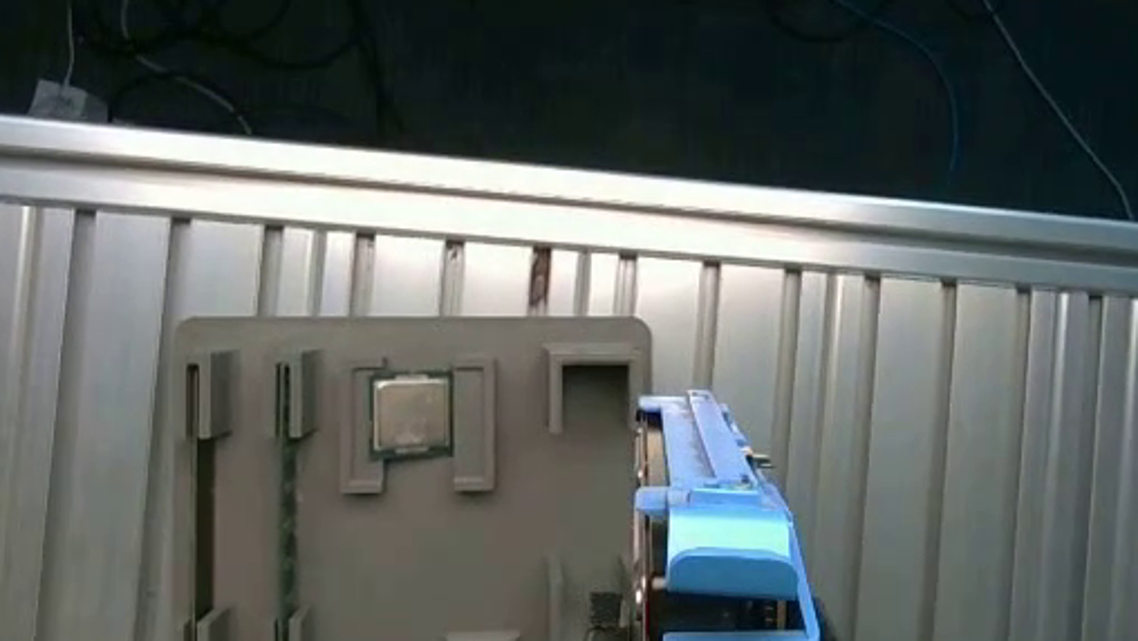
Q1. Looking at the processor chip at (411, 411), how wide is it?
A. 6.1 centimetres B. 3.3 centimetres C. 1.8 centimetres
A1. B

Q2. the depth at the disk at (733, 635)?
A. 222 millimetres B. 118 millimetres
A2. B

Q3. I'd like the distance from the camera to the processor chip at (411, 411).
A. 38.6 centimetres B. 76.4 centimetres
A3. A

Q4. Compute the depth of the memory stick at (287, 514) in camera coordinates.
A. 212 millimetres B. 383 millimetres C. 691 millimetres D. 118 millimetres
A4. B

